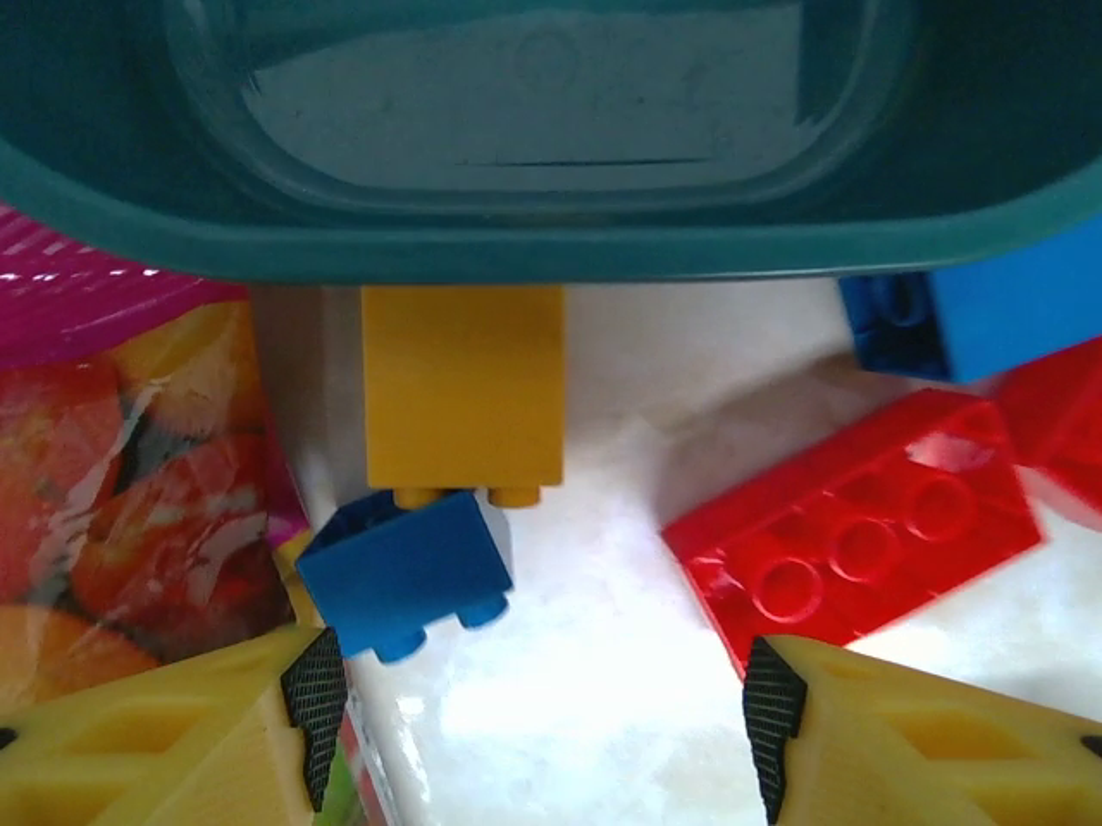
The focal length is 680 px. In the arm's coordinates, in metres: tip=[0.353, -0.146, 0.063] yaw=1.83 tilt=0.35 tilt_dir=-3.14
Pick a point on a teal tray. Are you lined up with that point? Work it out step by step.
Teal tray: pixel (519, 241)
Going straight down, the gripper lands at: (523, 552)
Error right in the picture ≈ -0.005 m
Error up in the picture ≈ 0.055 m
Picture right, in the arm's axes = (cos(yaw), sin(yaw)) = (cos(1.83), sin(1.83)) = (-0.256, 0.967)
Picture up, in the arm's axes = (-sin(yaw), cos(yaw)) = (-0.967, -0.256)
Move = error right × picture right + error up × picture up = -0.005 × (-0.256, 0.967) + 0.055 × (-0.967, -0.256) = (-0.052, -0.019) m
Target = tip + move = (0.353, -0.146) + (-0.052, -0.019) = (0.301, -0.165) m
Distance to move = √((-0.052)² + (-0.019)²) = 0.055 m
Lined up (within 0.02 m)? 0.055 ≥ 0.02, so no
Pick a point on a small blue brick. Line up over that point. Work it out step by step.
Small blue brick: pixel (415, 570)
Going straight down, the gripper lands at: (523, 552)
Error right in the picture ≈ -0.020 m
Error up in the picture ≈ 0.007 m (measured in the arm's xy plane; from this camera angle, the point appears below the landing spot)
Picture right, in the arm's axes = (cos(yaw), sin(yaw)) = (cos(1.83), sin(1.83)) = (-0.256, 0.967)
Picture up, in the arm's axes = (-sin(yaw), cos(yaw)) = (-0.967, -0.256)
Move = error right × picture right + error up × picture up = -0.020 × (-0.256, 0.967) + 0.007 × (-0.967, -0.256) = (-0.002, -0.021) m
Target = tip + move = (0.353, -0.146) + (-0.002, -0.021) = (0.351, -0.167) m
Distance to move = √((-0.002)² + (-0.021)²) = 0.021 m
Lined up before the move (within 0.02 m)? 0.021 ≥ 0.02, so no
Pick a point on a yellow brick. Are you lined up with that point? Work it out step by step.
Yellow brick: pixel (467, 388)
Going straight down, the gripper lands at: (523, 552)
Error right in the picture ≈ -0.011 m
Error up in the picture ≈ 0.037 m
Picture right, in the arm's axes = (cos(yaw), sin(yaw)) = (cos(1.83), sin(1.83)) = (-0.256, 0.967)
Picture up, in the arm's axes = (-sin(yaw), cos(yaw)) = (-0.967, -0.256)
Move = error right × picture right + error up × picture up = -0.011 × (-0.256, 0.967) + 0.037 × (-0.967, -0.256) = (-0.033, -0.020) m
Target = tip + move = (0.353, -0.146) + (-0.033, -0.020) = (0.320, -0.166) m
Distance to move = √((-0.033)² + (-0.020)²) = 0.039 m
Lined up (within 0.02 m)? 0.039 ≥ 0.02, so no
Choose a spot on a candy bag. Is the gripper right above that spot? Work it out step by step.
Candy bag: pixel (121, 467)
Going straight down, the gripper lands at: (523, 552)
Error right in the picture ≈ -0.062 m
Error up in the picture ≈ 0.026 m
Picture right, in the arm's axes = (cos(yaw), sin(yaw)) = (cos(1.83), sin(1.83)) = (-0.256, 0.967)
Picture up, in the arm's axes = (-sin(yaw), cos(yaw)) = (-0.967, -0.256)
Move = error right × picture right + error up × picture up = -0.062 × (-0.256, 0.967) + 0.026 × (-0.967, -0.256) = (-0.009, -0.067) m
Target = tip + move = (0.353, -0.146) + (-0.009, -0.067) = (0.344, -0.213) m
Distance to move = √((-0.009)² + (-0.067)²) = 0.068 m
Lined up (within 0.02 m)? 0.068 ≥ 0.02, so no
